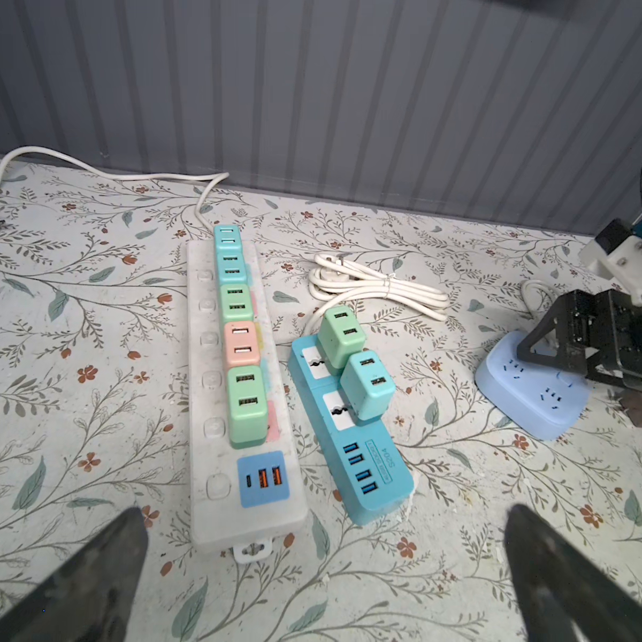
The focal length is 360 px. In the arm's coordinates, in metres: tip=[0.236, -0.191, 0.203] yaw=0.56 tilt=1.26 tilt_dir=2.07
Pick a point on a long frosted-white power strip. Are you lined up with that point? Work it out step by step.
Long frosted-white power strip: at (233, 527)
Going straight down, the gripper lands at: (264, 635)
Error right in the picture ≈ -0.028 m
Error up in the picture ≈ 0.049 m
Picture right, in the arm's axes = (cos(yaw), sin(yaw)) = (cos(0.56), sin(0.56)) = (0.847, 0.531)
Picture up, in the arm's axes = (-sin(yaw), cos(yaw)) = (-0.531, 0.847)
Move = error right * picture right + error up * picture up = -0.028 * (0.847, 0.531) + 0.049 * (-0.531, 0.847) = (-0.050, 0.027) m
New position = tip + move = (0.236, -0.191) + (-0.050, 0.027) = (0.186, -0.164) m
Distance to move = sqrt((-0.050)^2 + 0.027^2) = 0.057 m
Lined up (within 0.02 m)? 0.057 >= 0.02, so no
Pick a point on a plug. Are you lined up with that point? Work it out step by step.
Plug: at (368, 386)
Going straight down, the gripper lands at: (264, 635)
Error right in the picture ≈ 0.060 m
Error up in the picture ≈ 0.131 m
Picture right, in the arm's axes = (cos(yaw), sin(yaw)) = (cos(0.56), sin(0.56)) = (0.847, 0.531)
Picture up, in the arm's axes = (-sin(yaw), cos(yaw)) = (-0.531, 0.847)
Move = error right * picture right + error up * picture up = 0.060 * (0.847, 0.531) + 0.131 * (-0.531, 0.847) = (-0.019, 0.143) m
New position = tip + move = (0.236, -0.191) + (-0.019, 0.143) = (0.217, -0.048) m
Distance to move = sqrt((-0.019)^2 + 0.143^2) = 0.144 m
Lined up (within 0.02 m)? 0.144 >= 0.02, so no
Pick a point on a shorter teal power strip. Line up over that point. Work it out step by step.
Shorter teal power strip: at (368, 469)
Going straight down, the gripper lands at: (264, 635)
Error right in the picture ≈ 0.068 m
Error up in the picture ≈ 0.092 m
Picture right, in the arm's axes = (cos(yaw), sin(yaw)) = (cos(0.56), sin(0.56)) = (0.847, 0.531)
Picture up, in the arm's axes = (-sin(yaw), cos(yaw)) = (-0.531, 0.847)
Move = error right * picture right + error up * picture up = 0.068 * (0.847, 0.531) + 0.092 * (-0.531, 0.847) = (0.009, 0.114) m
New position = tip + move = (0.236, -0.191) + (0.009, 0.114) = (0.245, -0.077) m
Distance to move = sqrt(0.009^2 + 0.114^2) = 0.114 m
Lined up before the move (within 0.02 m)? 0.114 >= 0.02, so no
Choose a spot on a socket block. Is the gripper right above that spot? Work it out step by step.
Socket block: at (247, 395)
Going straight down, the gripper lands at: (264, 635)
Error right in the picture ≈ -0.030 m
Error up in the picture ≈ 0.114 m
Picture right, in the arm's axes = (cos(yaw), sin(yaw)) = (cos(0.56), sin(0.56)) = (0.847, 0.531)
Picture up, in the arm's axes = (-sin(yaw), cos(yaw)) = (-0.531, 0.847)
Move = error right * picture right + error up * picture up = -0.030 * (0.847, 0.531) + 0.114 * (-0.531, 0.847) = (-0.086, 0.081) m
New position = tip + move = (0.236, -0.191) + (-0.086, 0.081) = (0.150, -0.110) m
Distance to move = sqrt((-0.086)^2 + 0.081^2) = 0.118 m
Lined up (within 0.02 m)? 0.118 >= 0.02, so no
